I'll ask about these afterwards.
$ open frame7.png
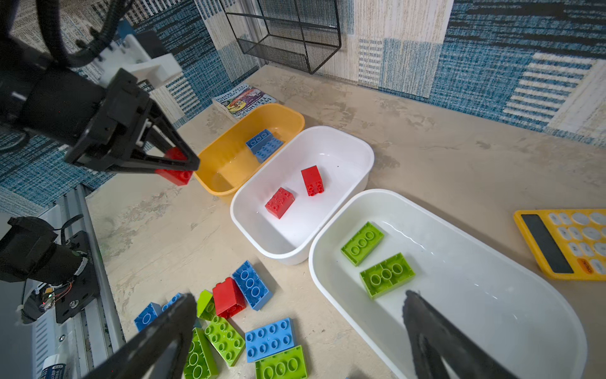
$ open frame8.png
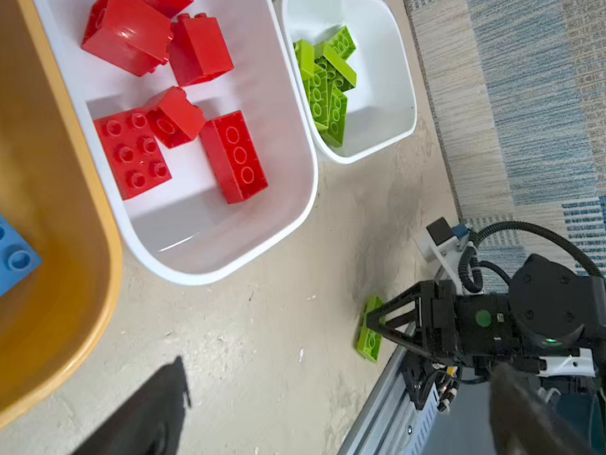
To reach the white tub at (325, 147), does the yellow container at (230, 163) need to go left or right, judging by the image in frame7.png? right
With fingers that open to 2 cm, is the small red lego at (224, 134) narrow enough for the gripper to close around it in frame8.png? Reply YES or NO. NO
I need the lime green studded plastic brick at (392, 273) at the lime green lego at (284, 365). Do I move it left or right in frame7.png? left
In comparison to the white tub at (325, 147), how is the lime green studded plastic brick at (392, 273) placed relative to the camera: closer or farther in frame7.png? closer
